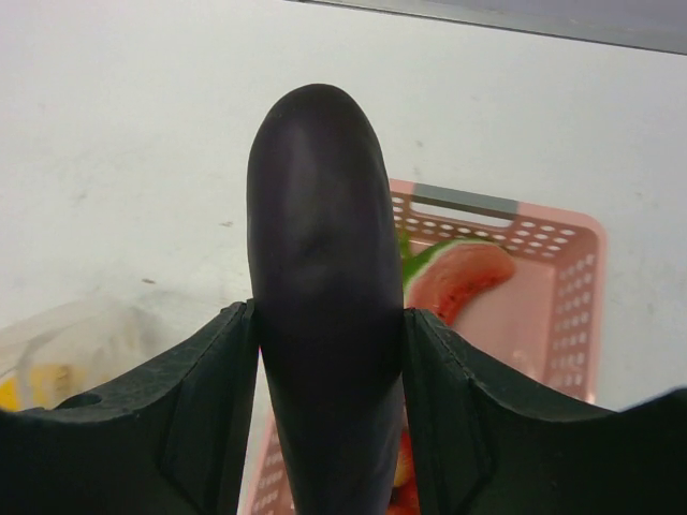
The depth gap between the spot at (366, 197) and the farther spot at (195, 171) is 35.4 centimetres.
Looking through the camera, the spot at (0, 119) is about 51.6 centimetres away.
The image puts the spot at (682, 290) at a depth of 40.5 centimetres.
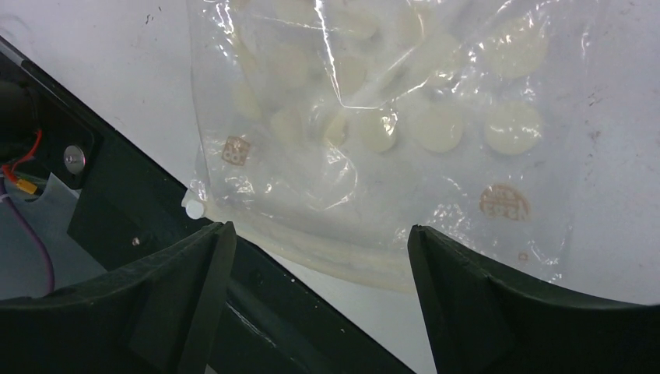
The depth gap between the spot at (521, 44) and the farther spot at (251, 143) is 7.2 centimetres.
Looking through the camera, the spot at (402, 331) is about 26.1 centimetres away.
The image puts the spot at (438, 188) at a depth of 23.8 centimetres.
